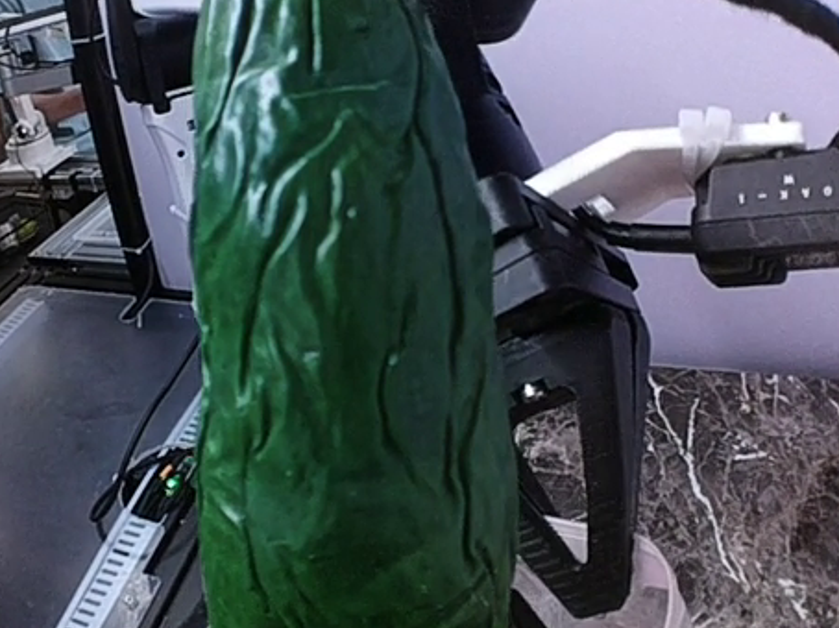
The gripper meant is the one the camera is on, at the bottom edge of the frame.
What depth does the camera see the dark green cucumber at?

Seen from the camera, the dark green cucumber lies at a depth of 64 mm.

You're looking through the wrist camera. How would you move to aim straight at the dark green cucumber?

Along its own axes, the gripper should go toward the dark green cucumber by 0 mm to the left and 39 mm up.

